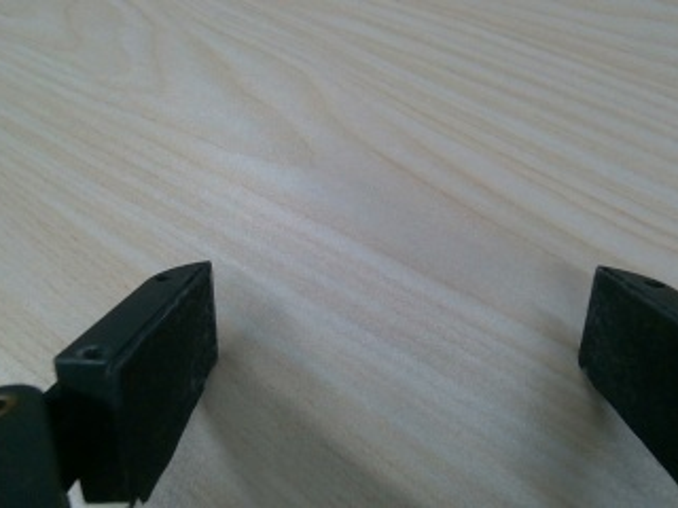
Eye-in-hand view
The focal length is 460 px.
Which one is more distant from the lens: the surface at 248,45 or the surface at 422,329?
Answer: The surface at 248,45
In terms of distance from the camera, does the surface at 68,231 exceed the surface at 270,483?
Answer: Yes
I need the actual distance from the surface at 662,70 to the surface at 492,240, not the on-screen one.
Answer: About 91 mm
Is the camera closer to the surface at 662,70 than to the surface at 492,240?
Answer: No
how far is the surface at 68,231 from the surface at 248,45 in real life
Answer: About 83 mm
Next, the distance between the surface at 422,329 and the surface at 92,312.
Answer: About 78 mm
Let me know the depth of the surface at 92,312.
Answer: About 110 mm
